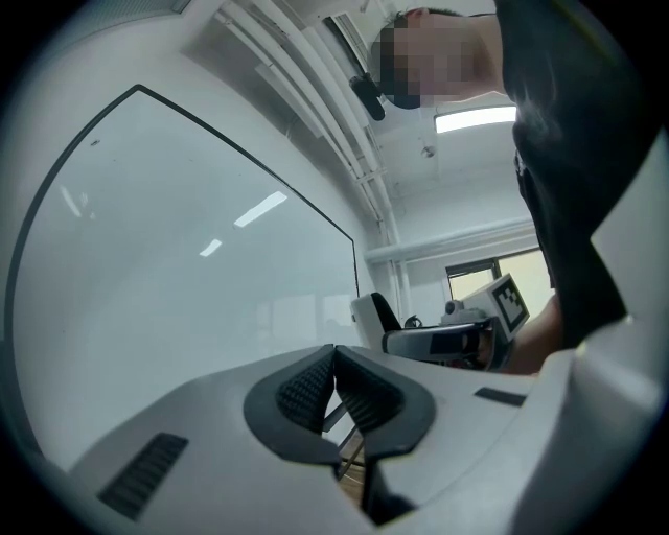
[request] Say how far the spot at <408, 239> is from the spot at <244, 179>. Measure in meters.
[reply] Approximately 2.485 m
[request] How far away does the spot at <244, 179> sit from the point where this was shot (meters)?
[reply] Approximately 0.385 m
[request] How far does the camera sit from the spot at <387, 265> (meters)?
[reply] Approximately 2.481 m
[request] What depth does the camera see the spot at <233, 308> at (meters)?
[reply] Approximately 0.312 m
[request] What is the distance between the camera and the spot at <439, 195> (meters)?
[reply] Approximately 2.287 m
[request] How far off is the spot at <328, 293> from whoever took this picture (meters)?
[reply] Approximately 0.676 m
